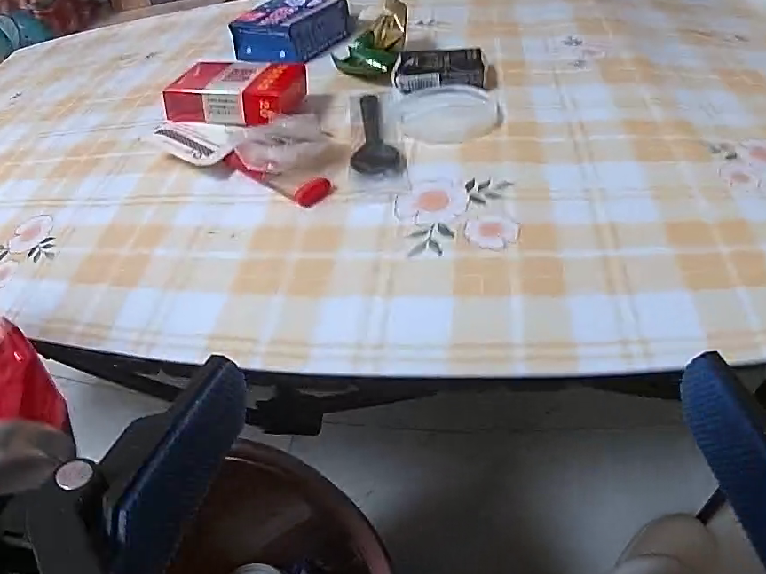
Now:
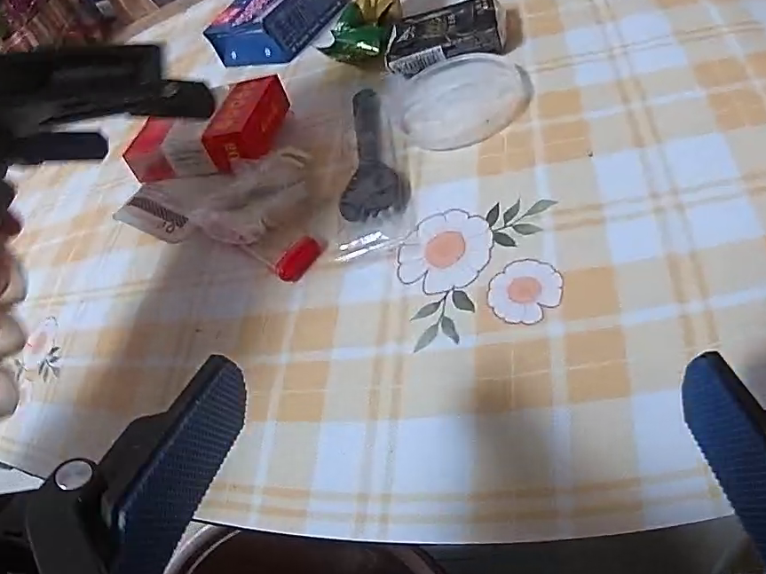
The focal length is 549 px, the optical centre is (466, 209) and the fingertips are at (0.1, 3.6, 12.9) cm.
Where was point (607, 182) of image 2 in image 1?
[554, 178]
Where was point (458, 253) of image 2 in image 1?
[443, 204]
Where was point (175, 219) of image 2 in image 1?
[202, 149]
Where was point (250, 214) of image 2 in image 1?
[282, 151]
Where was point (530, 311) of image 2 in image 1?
[495, 242]
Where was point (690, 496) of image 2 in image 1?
[610, 356]
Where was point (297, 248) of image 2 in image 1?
[313, 185]
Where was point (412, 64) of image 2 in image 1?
[413, 83]
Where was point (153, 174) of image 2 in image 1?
[182, 115]
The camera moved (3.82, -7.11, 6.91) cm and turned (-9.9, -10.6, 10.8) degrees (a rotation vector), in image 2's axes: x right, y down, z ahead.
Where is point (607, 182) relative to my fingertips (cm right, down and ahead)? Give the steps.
In image 1: (554, 178)
Lens distortion: small
Corrected for the turn = (554, 178) rotated by (9.9, 10.6, -10.8) degrees = (649, 50)
Shift in y = 50 - 182 = -132 px
Pixels from centre = 50 - 209 = -159 px
Depth = (focal length * move down - pixels from centre * move ahead) / shift = (549 * (-7.11) - (-159) * 6.91) / (-132) = (-3903.39 - (-1098.69)) / (-132) = -2804.7 / (-132) = 21.2 cm
Right of the camera ≈ 5.6 cm
Down from the camera ≈ -1.1 cm
Offset = (right, down, depth) - fingertips = (5.6, -1.1, 21.2) - (0.1, 3.6, 12.9) = (5.5, -4.7, 8.3) cm
If I closed now, would that point be between the fingertips? no
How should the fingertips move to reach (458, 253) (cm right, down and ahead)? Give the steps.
In image 1: (443, 204)
Lens distortion: small
Corrected for the turn = (443, 204) rotated by (9.9, 10.6, -10.8) degrees = (536, 103)
Shift in y = 103 - 253 = -150 px
Pixels from centre = 103 - 209 = -106 px
Depth = (focal length * move down - pixels from centre * move ahead) / shift = (549 * (-7.11) - (-106) * 6.91) / (-150) = (-3903.39 - (-732.46)) / (-150) = -3170.93 / (-150) = 21.1 cm
Right of the camera = (x - centre x) * depth / focal length = (458 - 466) * 21.1 / 549 = -0.3 cm
Down from the camera = (y - centre y) * depth / focal length = (253 - 209) * 21.1 / 549 = 1.7 cm
Offset = (right, down, depth) - fingertips = (-0.3, 1.7, 21.1) - (0.1, 3.6, 12.9) = (-0.4, -1.9, 8.2) cm
If I closed now, would that point be between the fingertips? no
